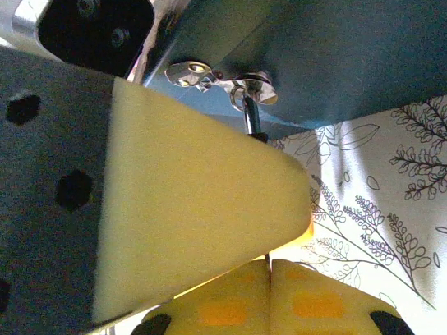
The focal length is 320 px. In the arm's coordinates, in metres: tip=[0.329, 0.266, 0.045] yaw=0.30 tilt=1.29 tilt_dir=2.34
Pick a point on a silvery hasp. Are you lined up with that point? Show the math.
Silvery hasp: at (233, 86)
Where the gripper would land if lowered straight down: (349, 287)
Offset right in the picture ~ 0.014 m, after correcting for the viewing angle (in raw pixels, the point is left of the landing spot)
Offset up in the picture ~ 0.053 m
Picture right, in the arm's axes = (cos(yaw), sin(yaw)) = (cos(0.30), sin(0.30)) = (0.955, 0.296)
Picture up, in the arm's axes = (-sin(yaw), cos(yaw)) = (-0.296, 0.955)
Move = offset right * picture right + offset up * picture up = 0.014 * (0.955, 0.296) + 0.053 * (-0.296, 0.955) = (-0.002, 0.055) m
Goal = tip + move = (0.329, 0.266) + (-0.002, 0.055) = (0.327, 0.321) m
Length of the move = sqrt((-0.002)**2 + 0.055**2) = 0.055 m
Lined up (within 0.02 m)? 0.055 >= 0.02, so no
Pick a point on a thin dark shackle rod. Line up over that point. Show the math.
Thin dark shackle rod: at (254, 121)
Where the gripper would land if lowered straight down: (349, 287)
Offset right in the picture ~ 0.012 m, after correcting for the viewing angle (in raw pixels, the point is left of the landing spot)
Offset up in the picture ~ 0.045 m
Picture right, in the arm's axes = (cos(yaw), sin(yaw)) = (cos(0.30), sin(0.30)) = (0.955, 0.296)
Picture up, in the arm's axes = (-sin(yaw), cos(yaw)) = (-0.296, 0.955)
Move = offset right * picture right + offset up * picture up = 0.012 * (0.955, 0.296) + 0.045 * (-0.296, 0.955) = (-0.002, 0.047) m
Goal = tip + move = (0.329, 0.266) + (-0.002, 0.047) = (0.327, 0.313) m
Length of the move = sqrt((-0.002)**2 + 0.047**2) = 0.047 m
Lined up before the move (within 0.02 m)? 0.047 >= 0.02, so no
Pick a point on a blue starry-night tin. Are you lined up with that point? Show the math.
Blue starry-night tin: at (370, 33)
Where the gripper would land if lowered straight down: (349, 287)
Offset right in the picture ~ 0.058 m
Offset up in the picture ~ 0.038 m
Picture right, in the arm's axes = (cos(yaw), sin(yaw)) = (cos(0.30), sin(0.30)) = (0.955, 0.296)
Picture up, in the arm's axes = (-sin(yaw), cos(yaw)) = (-0.296, 0.955)
Move = offset right * picture right + offset up * picture up = 0.058 * (0.955, 0.296) + 0.038 * (-0.296, 0.955) = (0.044, 0.053) m
Goal = tip + move = (0.329, 0.266) + (0.044, 0.053) = (0.373, 0.319) m
Length of the move = sqrt(0.044**2 + 0.053**2) = 0.069 m
Lined up (within 0.02 m)? 0.069 >= 0.02, so no
